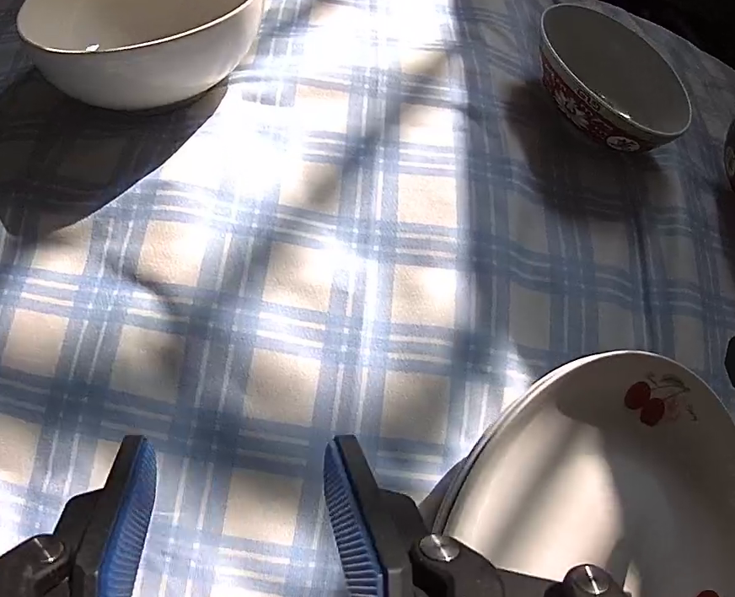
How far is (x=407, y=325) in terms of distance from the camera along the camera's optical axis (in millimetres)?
235

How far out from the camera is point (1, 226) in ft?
0.695

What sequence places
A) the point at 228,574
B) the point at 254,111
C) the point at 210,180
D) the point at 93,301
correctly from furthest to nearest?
the point at 254,111
the point at 210,180
the point at 93,301
the point at 228,574

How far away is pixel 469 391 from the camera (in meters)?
0.229

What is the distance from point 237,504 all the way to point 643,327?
229mm

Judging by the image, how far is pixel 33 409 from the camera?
7.36 inches

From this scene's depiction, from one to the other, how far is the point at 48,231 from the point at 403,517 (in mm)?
216

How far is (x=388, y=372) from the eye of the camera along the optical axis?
0.226m

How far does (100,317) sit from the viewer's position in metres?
0.208

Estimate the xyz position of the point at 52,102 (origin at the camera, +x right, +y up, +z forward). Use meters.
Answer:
(-0.178, 0.120, 0.250)

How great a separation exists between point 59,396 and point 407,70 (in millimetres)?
262

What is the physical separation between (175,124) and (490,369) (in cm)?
20.1

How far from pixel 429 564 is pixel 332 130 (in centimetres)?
23.6

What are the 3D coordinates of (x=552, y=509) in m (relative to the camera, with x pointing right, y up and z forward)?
(0.089, -0.093, 0.214)

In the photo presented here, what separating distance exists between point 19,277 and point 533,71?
34.0 cm

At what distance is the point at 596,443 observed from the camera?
0.748ft

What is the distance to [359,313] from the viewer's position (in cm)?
23.3

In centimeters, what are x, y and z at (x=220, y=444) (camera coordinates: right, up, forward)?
(-5.9, -6.1, 20.3)

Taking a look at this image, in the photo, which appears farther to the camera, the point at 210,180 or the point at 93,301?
the point at 210,180

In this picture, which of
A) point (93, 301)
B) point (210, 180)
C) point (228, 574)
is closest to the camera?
point (228, 574)

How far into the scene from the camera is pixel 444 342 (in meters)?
0.234

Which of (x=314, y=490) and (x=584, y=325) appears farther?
(x=584, y=325)

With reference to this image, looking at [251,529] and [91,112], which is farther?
[91,112]
